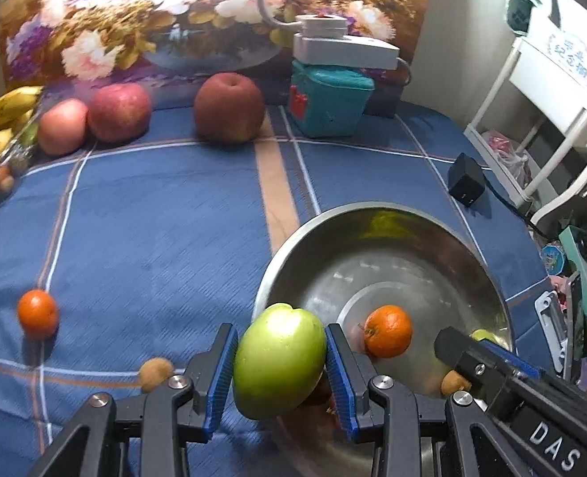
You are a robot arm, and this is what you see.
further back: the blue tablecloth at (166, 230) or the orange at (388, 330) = blue tablecloth
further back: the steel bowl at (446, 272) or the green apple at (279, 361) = steel bowl
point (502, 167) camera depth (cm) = 42.2
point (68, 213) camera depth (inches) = 7.6
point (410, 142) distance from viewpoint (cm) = 36.1
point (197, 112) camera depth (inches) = 9.5
